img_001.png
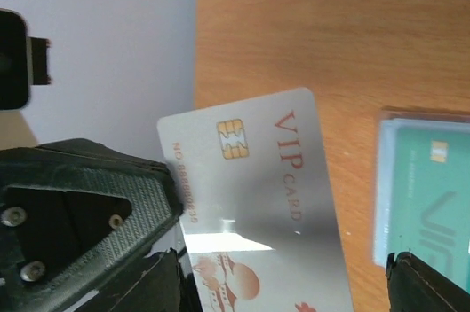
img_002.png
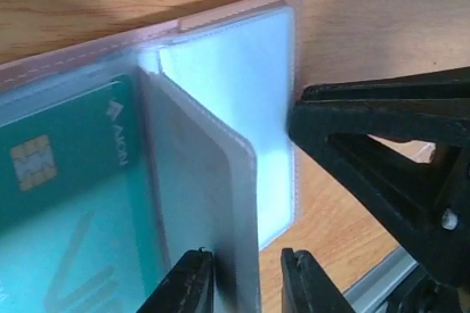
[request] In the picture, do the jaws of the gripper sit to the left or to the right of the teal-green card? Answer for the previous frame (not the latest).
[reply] left
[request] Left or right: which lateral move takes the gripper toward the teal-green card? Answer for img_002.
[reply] left
